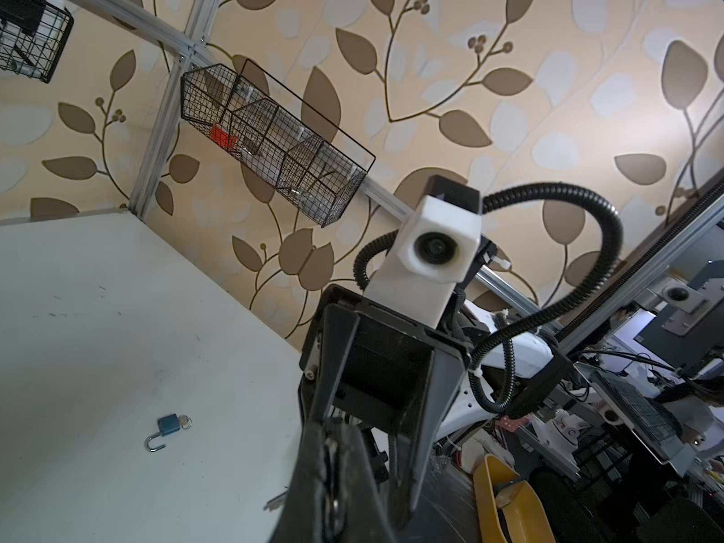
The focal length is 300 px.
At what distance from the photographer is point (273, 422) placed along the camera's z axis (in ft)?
1.819

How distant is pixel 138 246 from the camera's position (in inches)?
26.39

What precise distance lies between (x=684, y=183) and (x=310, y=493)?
31.77 inches

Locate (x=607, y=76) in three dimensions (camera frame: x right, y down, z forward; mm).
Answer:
(426, -319, 572)

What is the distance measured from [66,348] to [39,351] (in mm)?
30

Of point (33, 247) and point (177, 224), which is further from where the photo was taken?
point (177, 224)

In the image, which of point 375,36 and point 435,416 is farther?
point 375,36

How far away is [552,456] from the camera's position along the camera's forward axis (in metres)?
1.109

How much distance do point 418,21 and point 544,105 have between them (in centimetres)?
28.1

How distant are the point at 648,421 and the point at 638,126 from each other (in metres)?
0.492

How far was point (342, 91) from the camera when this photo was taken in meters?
0.651

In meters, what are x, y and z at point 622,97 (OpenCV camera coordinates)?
(0.453, -0.285, 0.576)

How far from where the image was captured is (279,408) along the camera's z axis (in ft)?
1.929

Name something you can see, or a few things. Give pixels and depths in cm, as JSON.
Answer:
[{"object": "open blue padlock", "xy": [167, 426], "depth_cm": 42.7}]

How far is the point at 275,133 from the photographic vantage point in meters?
0.667

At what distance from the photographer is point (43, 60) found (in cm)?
32.7

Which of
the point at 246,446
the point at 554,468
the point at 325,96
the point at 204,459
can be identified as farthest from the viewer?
the point at 554,468

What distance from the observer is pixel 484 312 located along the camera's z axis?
410 millimetres
